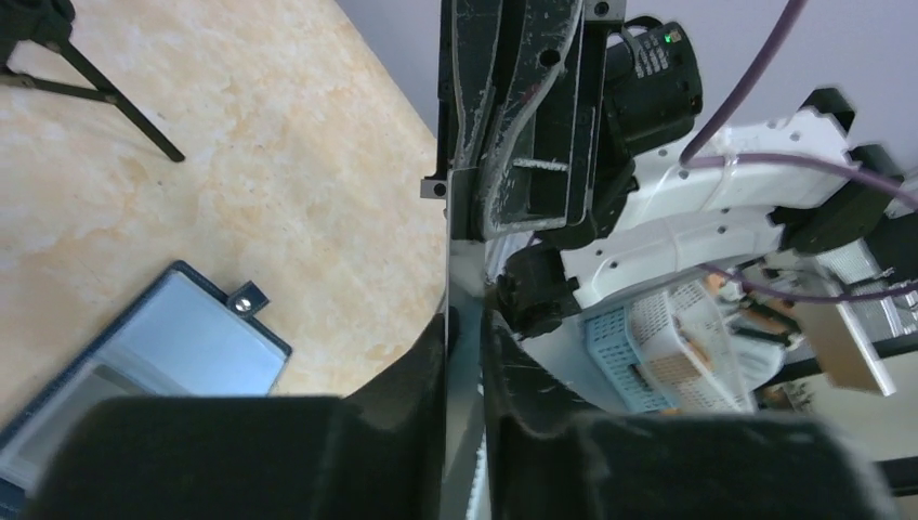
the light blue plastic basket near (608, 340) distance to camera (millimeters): 829
